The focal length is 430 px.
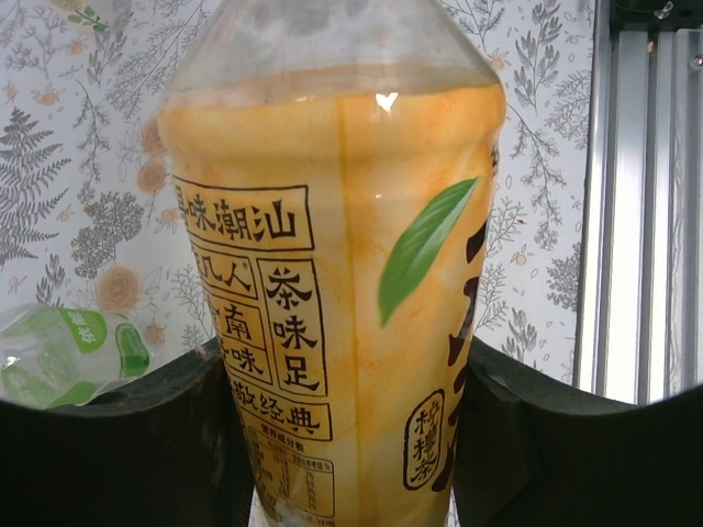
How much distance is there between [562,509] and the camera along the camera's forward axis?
0.198 feet

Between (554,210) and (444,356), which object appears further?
(554,210)

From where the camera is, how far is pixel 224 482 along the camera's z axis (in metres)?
0.093

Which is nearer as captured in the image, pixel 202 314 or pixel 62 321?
pixel 62 321

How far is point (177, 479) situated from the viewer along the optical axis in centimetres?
7.1

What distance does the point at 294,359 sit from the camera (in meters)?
0.070

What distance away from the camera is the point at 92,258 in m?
0.383

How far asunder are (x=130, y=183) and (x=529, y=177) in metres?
0.350

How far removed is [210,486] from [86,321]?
0.254 metres

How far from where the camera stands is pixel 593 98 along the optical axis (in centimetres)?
35.3

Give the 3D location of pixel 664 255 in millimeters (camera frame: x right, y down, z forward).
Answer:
(242, -7, 325)

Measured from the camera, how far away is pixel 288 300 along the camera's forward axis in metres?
0.065

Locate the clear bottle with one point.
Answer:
(65, 352)

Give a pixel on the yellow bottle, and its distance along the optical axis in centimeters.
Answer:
(341, 253), 6.0 centimeters

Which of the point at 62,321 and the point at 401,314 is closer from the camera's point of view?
the point at 401,314

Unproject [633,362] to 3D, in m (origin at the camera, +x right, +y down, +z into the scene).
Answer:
(0.211, 0.073, 0.315)

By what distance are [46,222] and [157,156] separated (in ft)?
0.397

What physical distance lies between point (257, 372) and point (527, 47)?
15.55 inches

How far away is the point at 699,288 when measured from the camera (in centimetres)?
31.8
